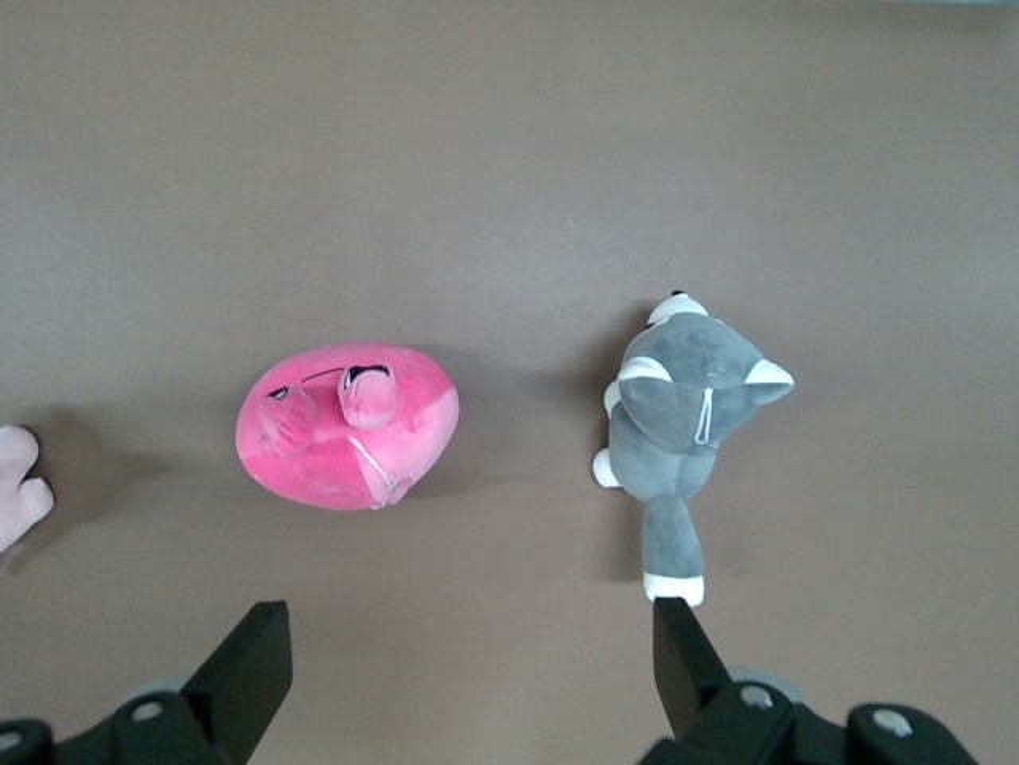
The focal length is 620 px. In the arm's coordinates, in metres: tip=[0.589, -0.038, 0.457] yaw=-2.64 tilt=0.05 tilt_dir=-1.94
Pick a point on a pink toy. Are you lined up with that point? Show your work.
Pink toy: pixel (344, 423)
Where the gripper would land: (481, 406)
Offset right in the picture ~ -0.102 m
Offset up in the picture ~ 0.007 m (measured parallel to the ground, though from here the point appears below the landing spot)
Picture right, in the arm's axes = (cos(yaw), sin(yaw)) = (cos(-2.64), sin(-2.64)) = (-0.877, -0.481)
Picture up, in the arm's axes = (-sin(yaw), cos(yaw)) = (0.481, -0.877)
Move = offset right * picture right + offset up * picture up = -0.102 * (-0.877, -0.481) + 0.007 * (0.481, -0.877) = (0.093, 0.043) m
Goal = tip + move = (0.589, -0.038) + (0.093, 0.043) = (0.682, 0.005) m
Length of the move = sqrt(0.093**2 + 0.043**2) = 0.102 m
Lined up (within 0.02 m)? 0.102 >= 0.02, so no
